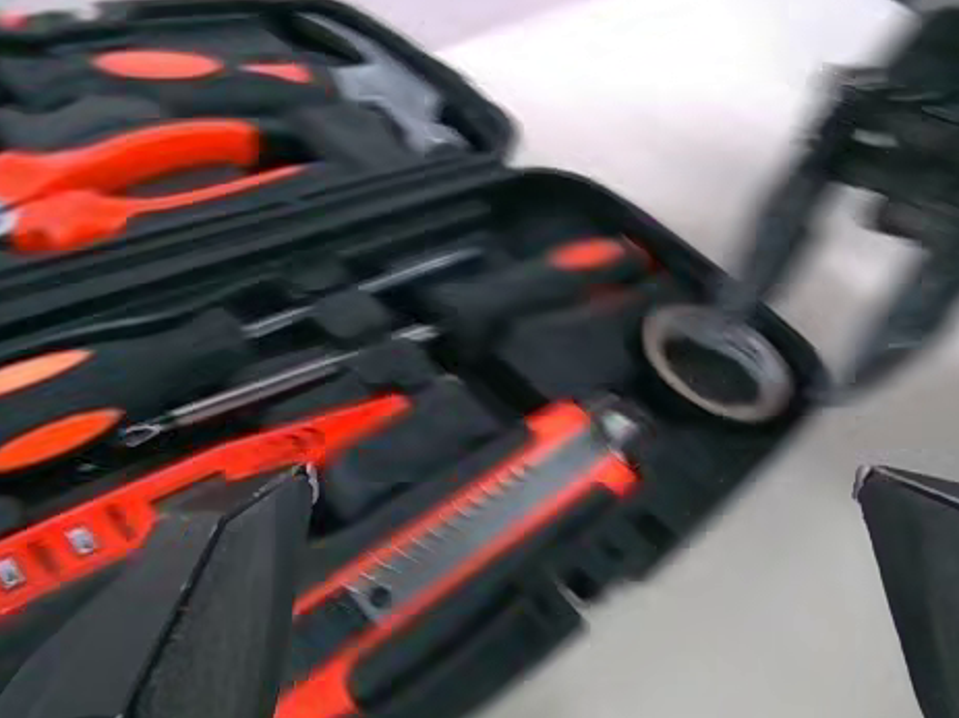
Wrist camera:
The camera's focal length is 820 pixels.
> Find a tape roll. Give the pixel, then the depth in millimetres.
<715, 363>, 242 millimetres
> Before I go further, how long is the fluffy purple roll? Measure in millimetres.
No fluffy purple roll visible
